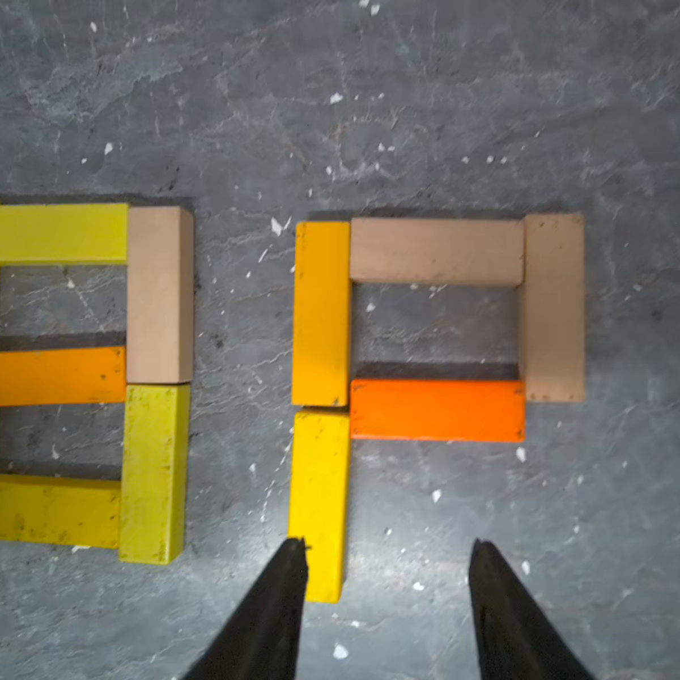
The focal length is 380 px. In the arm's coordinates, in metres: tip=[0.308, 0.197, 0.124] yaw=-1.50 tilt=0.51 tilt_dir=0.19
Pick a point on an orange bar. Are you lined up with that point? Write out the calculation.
Orange bar: at (399, 409)
Going straight down, the gripper lands at: (408, 448)
Gap right in the image ≈ -0.004 m
Gap up in the image ≈ 0.021 m
Image right, in the arm's axes = (cos(yaw), sin(yaw)) = (cos(-1.50), sin(-1.50)) = (0.071, -0.997)
Image up, in the arm's axes = (-sin(yaw), cos(yaw)) = (0.997, 0.071)
Move = gap right * image right + gap up * image up = -0.004 * (0.071, -0.997) + 0.021 * (0.997, 0.071) = (0.021, 0.005) m
Goal = tip + move = (0.308, 0.197) + (0.021, 0.005) = (0.329, 0.202) m
Distance to move = sqrt(0.021^2 + 0.005^2) = 0.022 m
Lined up (within 0.02 m)? 0.022 >= 0.02, so no
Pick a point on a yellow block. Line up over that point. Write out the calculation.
Yellow block: at (323, 284)
Going straight down, the gripper lands at: (408, 448)
Gap right in the image ≈ -0.044 m
Gap up in the image ≈ 0.082 m
Image right, in the arm's axes = (cos(yaw), sin(yaw)) = (cos(-1.50), sin(-1.50)) = (0.071, -0.997)
Image up, in the arm's axes = (-sin(yaw), cos(yaw)) = (0.997, 0.071)
Move = gap right * image right + gap up * image up = -0.044 * (0.071, -0.997) + 0.082 * (0.997, 0.071) = (0.079, 0.050) m
Goal = tip + move = (0.308, 0.197) + (0.079, 0.050) = (0.387, 0.247) m
Distance to move = sqrt(0.079^2 + 0.050^2) = 0.093 m
Lined up before the move (within 0.02 m)? 0.093 >= 0.02, so no
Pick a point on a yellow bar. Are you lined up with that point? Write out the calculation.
Yellow bar: at (25, 234)
Going straight down, the gripper lands at: (408, 448)
Gap right in the image ≈ -0.211 m
Gap up in the image ≈ 0.108 m
Image right, in the arm's axes = (cos(yaw), sin(yaw)) = (cos(-1.50), sin(-1.50)) = (0.071, -0.997)
Image up, in the arm's axes = (-sin(yaw), cos(yaw)) = (0.997, 0.071)
Move = gap right * image right + gap up * image up = -0.211 * (0.071, -0.997) + 0.108 * (0.997, 0.071) = (0.093, 0.218) m
Goal = tip + move = (0.308, 0.197) + (0.093, 0.218) = (0.401, 0.415) m
Distance to move = sqrt(0.093^2 + 0.218^2) = 0.237 m
Lined up (within 0.02 m)? 0.237 >= 0.02, so no
